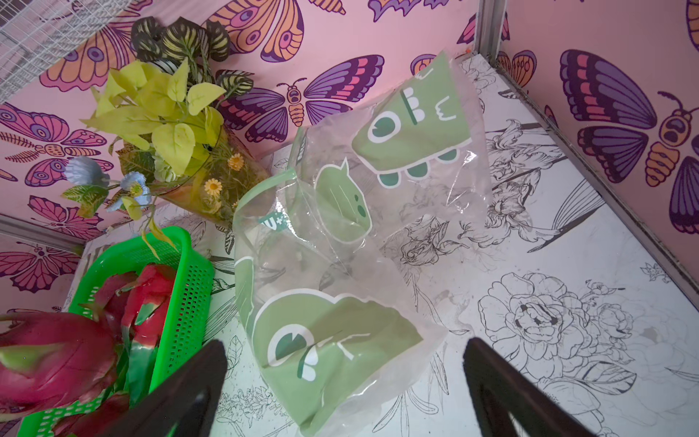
Work out how far the point at (88, 232) is from the camera's viewpoint.
A) 240.7 centimeters
B) 133.5 centimeters
C) 41.1 centimeters
D) 74.1 centimeters
Answer:
D)
Work out how far the point at (139, 178) is from the camera's viewpoint.
A) 57.2 centimeters
B) 14.0 centimeters
C) 22.4 centimeters
D) 35.8 centimeters
Answer:
D)
Work out how far the point at (609, 226) is from the camera's viewpoint.
A) 59.7 centimeters
B) 7.0 centimeters
C) 14.4 centimeters
D) 29.3 centimeters
Answer:
D)
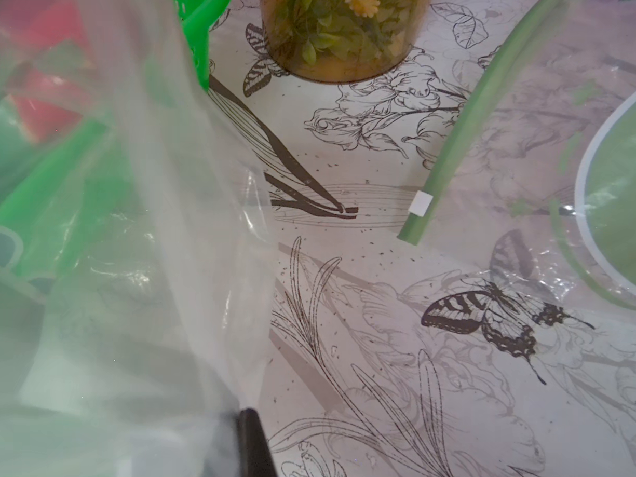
Work out how far the point at (498, 416) is from the camera's viewpoint.
A) 22.0 centimeters
B) 14.4 centimeters
C) 51.5 centimeters
D) 33.7 centimeters
Answer:
A)
Work out how far the point at (361, 471) is from the camera's viewpoint.
A) 9.7 centimeters
B) 20.0 centimeters
C) 2.3 centimeters
D) 4.7 centimeters
Answer:
B)
Work out how far the point at (285, 275) is from the camera's viewpoint.
A) 24.2 centimeters
B) 6.9 centimeters
C) 45.3 centimeters
D) 12.9 centimeters
Answer:
A)
